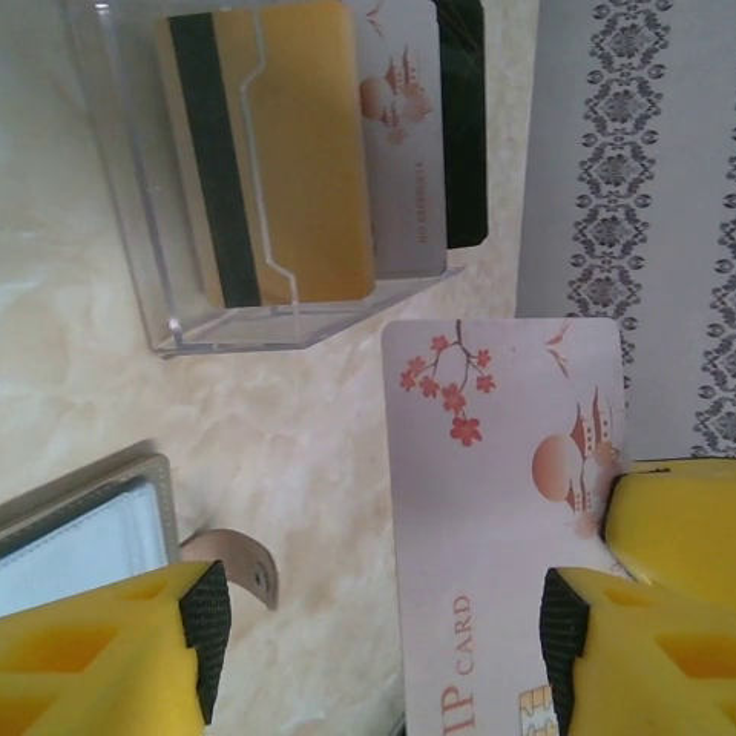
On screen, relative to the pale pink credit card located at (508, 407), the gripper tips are lower.
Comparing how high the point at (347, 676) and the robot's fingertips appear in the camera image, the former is lower.
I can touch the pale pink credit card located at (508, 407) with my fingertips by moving 2.3 centimetres right, 1.6 centimetres up and 3.0 centimetres forward.
